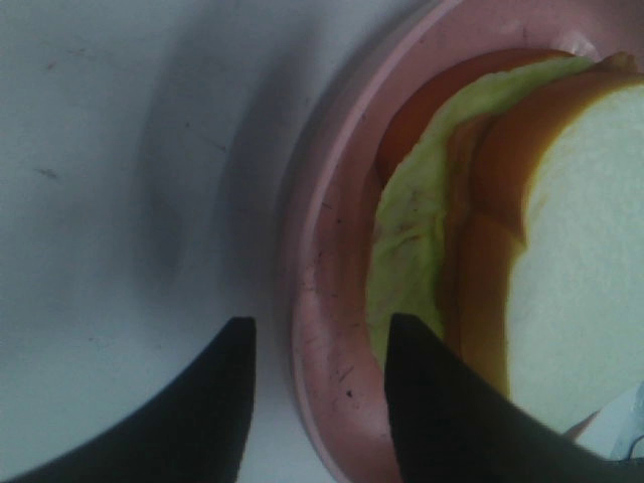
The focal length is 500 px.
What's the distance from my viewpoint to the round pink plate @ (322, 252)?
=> 6.5 in
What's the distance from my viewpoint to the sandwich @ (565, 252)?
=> 6.3 in
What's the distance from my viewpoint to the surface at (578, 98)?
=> 5.8 in
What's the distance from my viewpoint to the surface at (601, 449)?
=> 11.8 in
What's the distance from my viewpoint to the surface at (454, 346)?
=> 6.7 in
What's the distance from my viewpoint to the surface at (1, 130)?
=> 4.7 in
